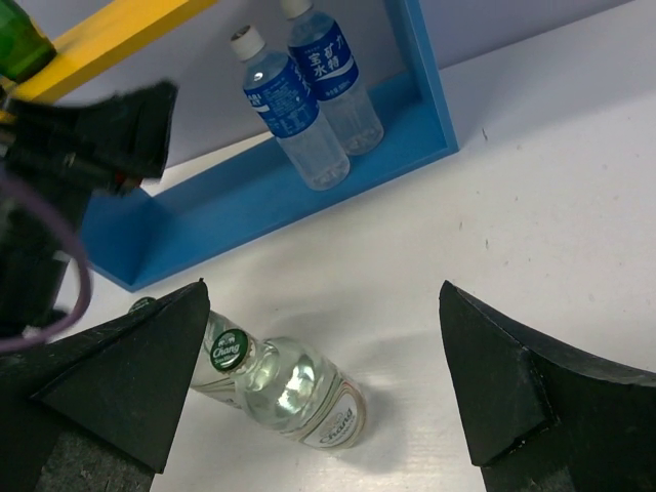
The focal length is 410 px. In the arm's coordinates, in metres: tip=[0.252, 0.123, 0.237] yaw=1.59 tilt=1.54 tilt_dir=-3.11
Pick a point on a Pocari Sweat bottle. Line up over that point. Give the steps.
Pocari Sweat bottle: pixel (320, 50)
Spot straight below the gripper: (462, 433)
Offset right in the picture ≈ -0.048 m
Offset up in the picture ≈ 0.348 m
Picture right, in the arm's axes = (cos(yaw), sin(yaw)) = (cos(1.59), sin(1.59)) = (-0.019, 1.000)
Picture up, in the arm's axes = (-sin(yaw), cos(yaw)) = (-1.000, -0.019)
Move = offset right × picture right + offset up × picture up = -0.048 × (-0.019, 1.000) + 0.348 × (-1.000, -0.019) = (-0.347, -0.055) m
Goal = tip + move = (0.252, 0.123) + (-0.347, -0.055) = (-0.095, 0.068) m
Length of the move = √((-0.347)² + (-0.055)²) = 0.351 m
Lined up to begin with (within 0.02 m)? 0.351 ≥ 0.02, so no
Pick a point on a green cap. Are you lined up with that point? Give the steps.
Green cap: pixel (231, 349)
Spot straight below the gripper: (462, 433)
Offset right in the picture ≈ -0.095 m
Offset up in the picture ≈ 0.021 m
Picture right, in the arm's axes = (cos(yaw), sin(yaw)) = (cos(1.59), sin(1.59)) = (-0.019, 1.000)
Picture up, in the arm's axes = (-sin(yaw), cos(yaw)) = (-1.000, -0.019)
Move = offset right × picture right + offset up × picture up = -0.095 × (-0.019, 1.000) + 0.021 × (-1.000, -0.019) = (-0.019, -0.095) m
Goal = tip + move = (0.252, 0.123) + (-0.019, -0.095) = (0.233, 0.028) m
Length of the move = √((-0.019)² + (-0.095)²) = 0.097 m
Lined up (within 0.02 m)? 0.097 ≥ 0.02, so no
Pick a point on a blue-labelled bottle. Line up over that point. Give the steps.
Blue-labelled bottle: pixel (279, 92)
Spot straight below the gripper: (462, 433)
Offset right in the picture ≈ -0.096 m
Offset up in the picture ≈ 0.304 m
Picture right, in the arm's axes = (cos(yaw), sin(yaw)) = (cos(1.59), sin(1.59)) = (-0.019, 1.000)
Picture up, in the arm's axes = (-sin(yaw), cos(yaw)) = (-1.000, -0.019)
Move = offset right × picture right + offset up × picture up = -0.096 × (-0.019, 1.000) + 0.304 × (-1.000, -0.019) = (-0.302, -0.102) m
Goal = tip + move = (0.252, 0.123) + (-0.302, -0.102) = (-0.050, 0.021) m
Length of the move = √((-0.302)² + (-0.102)²) = 0.319 m
Lined up to begin with (within 0.02 m)? 0.319 ≥ 0.02, so no
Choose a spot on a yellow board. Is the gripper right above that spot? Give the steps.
Yellow board: pixel (119, 30)
Spot straight below the gripper: (462, 433)
Offset right in the picture ≈ -0.203 m
Offset up in the picture ≈ 0.317 m
Picture right, in the arm's axes = (cos(yaw), sin(yaw)) = (cos(1.59), sin(1.59)) = (-0.019, 1.000)
Picture up, in the arm's axes = (-sin(yaw), cos(yaw)) = (-1.000, -0.019)
Move = offset right × picture right + offset up × picture up = -0.203 × (-0.019, 1.000) + 0.317 × (-1.000, -0.019) = (-0.313, -0.209) m
Goal = tip + move = (0.252, 0.123) + (-0.313, -0.209) = (-0.061, -0.086) m
Length of the move = √((-0.313)² + (-0.209)²) = 0.376 m
Lined up (within 0.02 m)? 0.376 ≥ 0.02, so no
